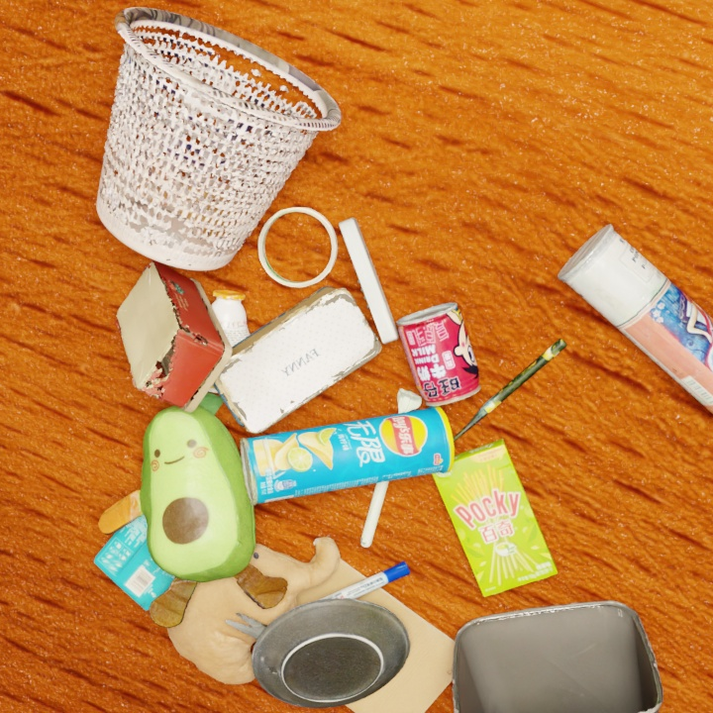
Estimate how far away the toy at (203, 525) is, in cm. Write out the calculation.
Edge pixels: (201, 402), (274, 606)
Actual span ≈ 23.4 cm
Span in pixels = sqrt((274 - 201)^2 + (606 - 402)^2) = 217 px
Focal length ≈ 910 px
Distance = focal length * actual span / span in pixels = 910 * 23.4 / 217 = 98.1 cm
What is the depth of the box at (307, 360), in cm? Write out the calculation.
Edge pixels: (226, 405), (364, 314)
Actual span ≈ 17.2 cm
Span in pixels = sqrt((364 - 226)^2 + (405 - 314)^2) = 165 px
Distance = focal length * actual span / span in pixels = 910 * 17.2 / 165 = 94.9 cm
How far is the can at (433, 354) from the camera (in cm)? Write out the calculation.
Edge pixels: (425, 309), (456, 401)
Actual span ≈ 10.1 cm
Span in pixels = sqrt((456 - 425)^2 + (401 - 309)^2) = 97 px
Distance = focal length * actual span / span in pixels = 910 * 10.1 / 97 = 94.8 cm
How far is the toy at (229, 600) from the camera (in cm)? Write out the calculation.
Edge pixels: (330, 537), (221, 682)
Actual span ≈ 20.7 cm
Span in pixels = sqrt((330 - 221)^2 + (682 - 537)^2) = 181 px
Distance = focal length * actual span / span in pixels = 910 * 20.7 / 181 = 104.1 cm
